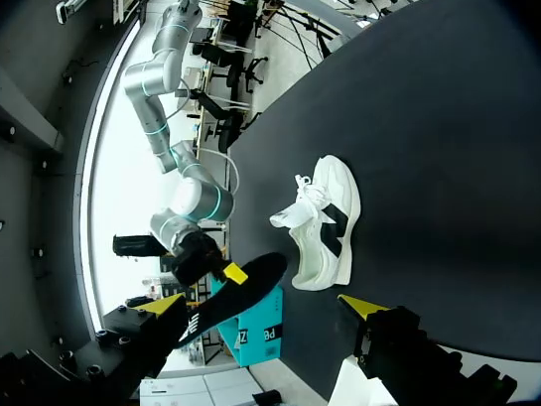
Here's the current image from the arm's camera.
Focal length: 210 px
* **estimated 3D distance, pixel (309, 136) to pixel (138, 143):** 3.40 meters
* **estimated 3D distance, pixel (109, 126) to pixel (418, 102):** 4.05 meters
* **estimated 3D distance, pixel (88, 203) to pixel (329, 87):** 3.69 meters
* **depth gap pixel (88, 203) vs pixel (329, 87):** 1.98 meters
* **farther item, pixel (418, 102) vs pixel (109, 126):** pixel (109, 126)
